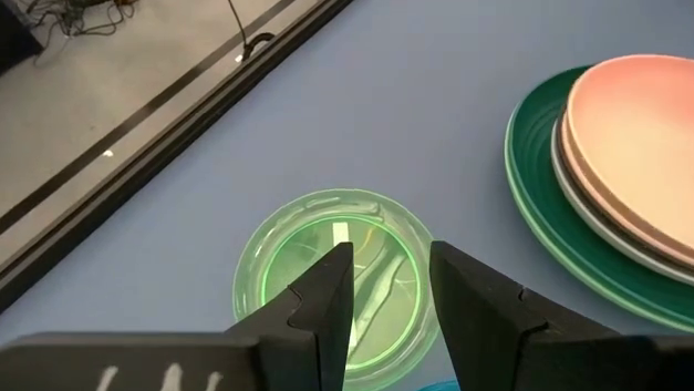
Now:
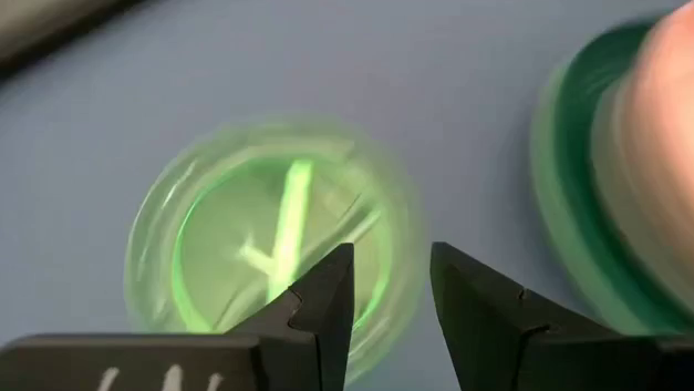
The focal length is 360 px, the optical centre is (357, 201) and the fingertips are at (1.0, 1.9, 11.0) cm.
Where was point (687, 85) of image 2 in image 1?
[601, 118]
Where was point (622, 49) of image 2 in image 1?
[556, 93]
